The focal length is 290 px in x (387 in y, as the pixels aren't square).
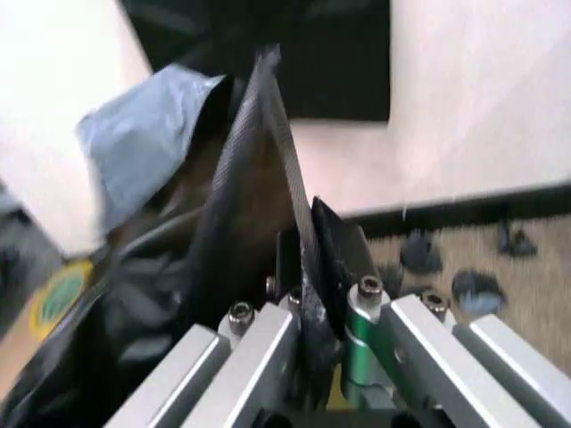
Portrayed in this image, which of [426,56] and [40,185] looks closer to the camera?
[426,56]

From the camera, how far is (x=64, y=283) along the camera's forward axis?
564 mm

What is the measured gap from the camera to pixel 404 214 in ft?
1.644

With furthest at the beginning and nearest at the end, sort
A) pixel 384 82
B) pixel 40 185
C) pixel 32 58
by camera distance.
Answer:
pixel 40 185
pixel 32 58
pixel 384 82

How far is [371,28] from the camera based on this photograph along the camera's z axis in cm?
30.9

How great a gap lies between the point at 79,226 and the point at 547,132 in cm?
84.5

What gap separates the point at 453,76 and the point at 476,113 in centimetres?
5.8

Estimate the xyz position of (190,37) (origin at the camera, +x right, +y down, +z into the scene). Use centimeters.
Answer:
(-10.8, -16.0, 34.4)

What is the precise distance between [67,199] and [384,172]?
0.616 meters

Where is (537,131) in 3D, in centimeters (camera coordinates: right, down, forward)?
(35.2, -8.7, 39.0)

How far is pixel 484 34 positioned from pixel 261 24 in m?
0.263

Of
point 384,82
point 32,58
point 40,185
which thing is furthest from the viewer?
point 40,185

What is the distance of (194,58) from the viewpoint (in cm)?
35.9

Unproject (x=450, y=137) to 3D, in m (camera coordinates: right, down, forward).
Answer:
(0.243, -0.085, 0.413)

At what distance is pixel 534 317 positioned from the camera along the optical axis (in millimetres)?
386

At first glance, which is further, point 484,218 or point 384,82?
point 484,218

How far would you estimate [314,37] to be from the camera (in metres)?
0.327

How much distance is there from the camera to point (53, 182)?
56.7cm

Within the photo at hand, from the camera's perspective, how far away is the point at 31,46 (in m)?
0.423

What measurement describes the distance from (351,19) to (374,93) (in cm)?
6.9

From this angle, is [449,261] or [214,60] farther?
[449,261]

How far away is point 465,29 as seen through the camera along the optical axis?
33.9 cm
